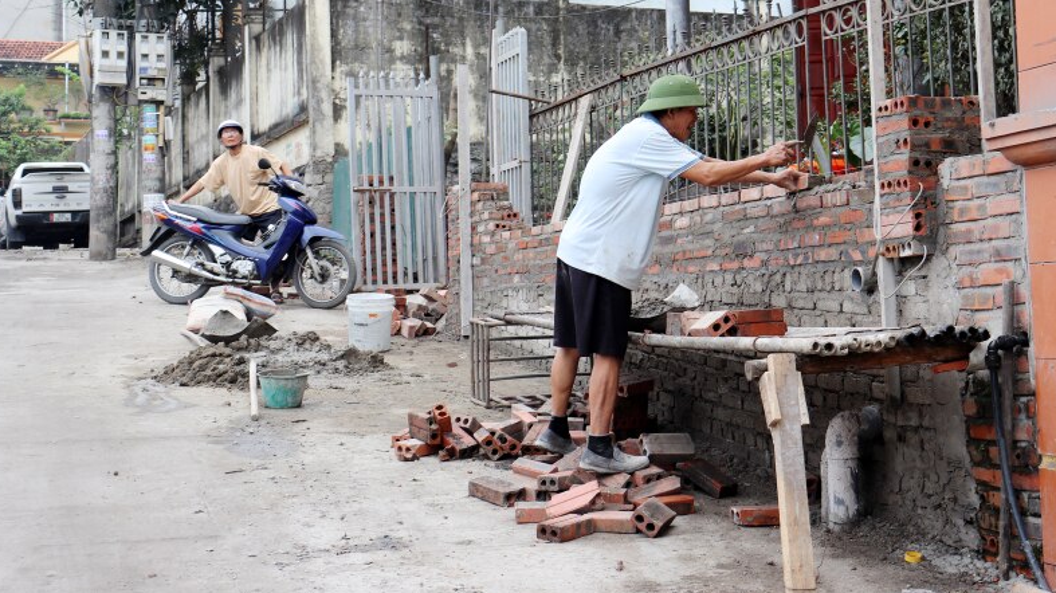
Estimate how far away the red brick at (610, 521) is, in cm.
493.8
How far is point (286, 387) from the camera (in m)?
7.395
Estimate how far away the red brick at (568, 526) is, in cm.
481.2
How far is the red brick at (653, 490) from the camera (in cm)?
526.6
